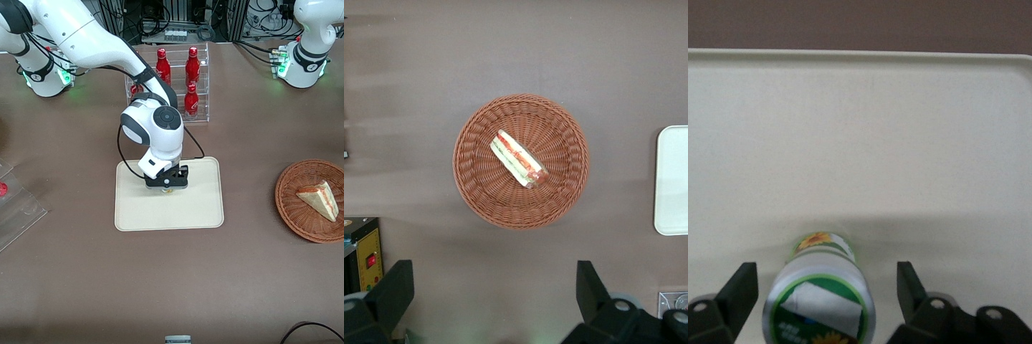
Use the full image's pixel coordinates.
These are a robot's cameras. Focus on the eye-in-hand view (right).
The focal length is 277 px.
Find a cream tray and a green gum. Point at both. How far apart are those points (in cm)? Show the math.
Cream tray: pixel (828, 143), depth ≈ 21.8 cm
Green gum: pixel (819, 294), depth ≈ 13.2 cm
Offset in the image plane ≈ 8.1 cm
Depth offset = 21.8 - 13.2 = 8.6 cm
Straight-line distance = √(offset in the image plane² + depth offset²) = √(8.1² + 8.6²) = 11.8 cm
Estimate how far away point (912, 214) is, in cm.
22.1
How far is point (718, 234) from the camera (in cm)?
21.2
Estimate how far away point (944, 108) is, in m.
0.224
